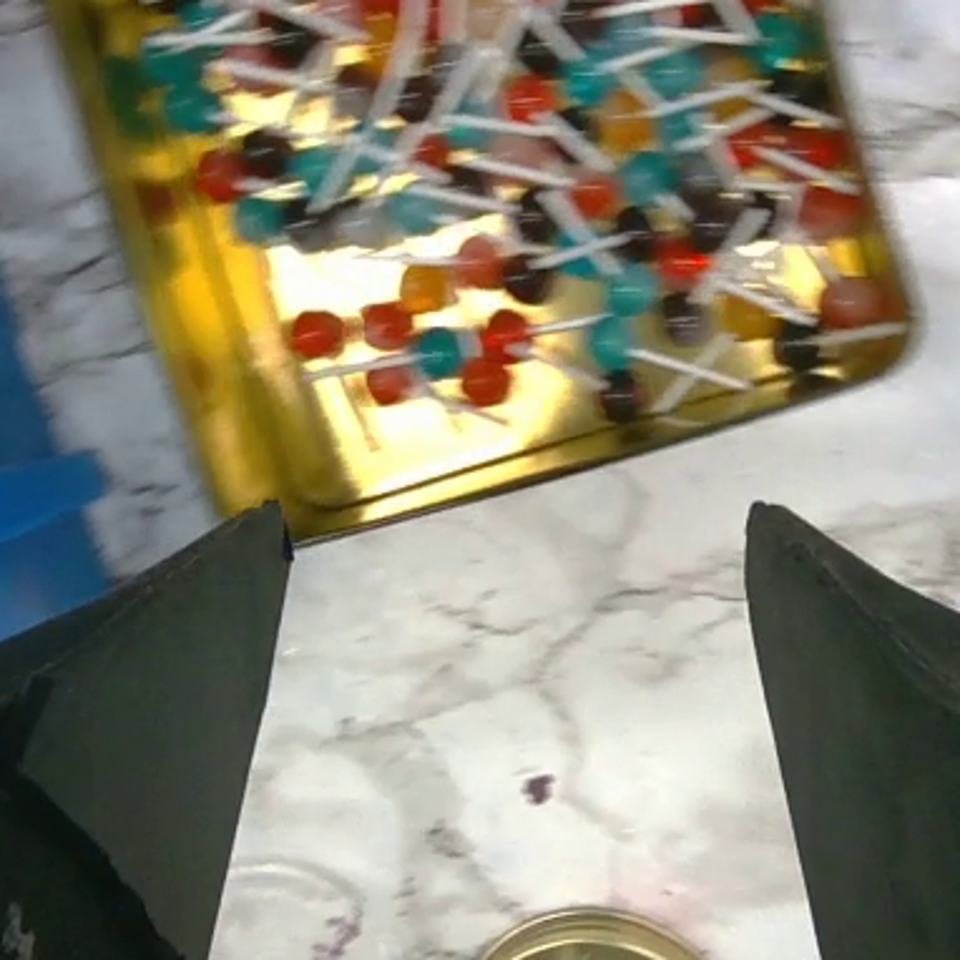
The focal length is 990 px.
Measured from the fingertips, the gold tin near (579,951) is twenty centimetres away.
